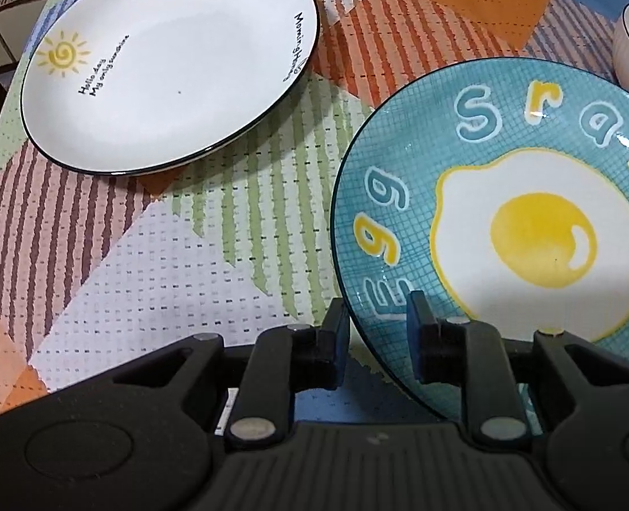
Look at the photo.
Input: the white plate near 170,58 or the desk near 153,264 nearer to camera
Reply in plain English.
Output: The desk.
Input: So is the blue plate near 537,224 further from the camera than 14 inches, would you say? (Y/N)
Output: N.
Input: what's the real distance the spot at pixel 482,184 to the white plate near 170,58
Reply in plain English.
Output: It's about 8.4 inches.
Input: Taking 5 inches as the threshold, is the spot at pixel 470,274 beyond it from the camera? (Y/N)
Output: Y.
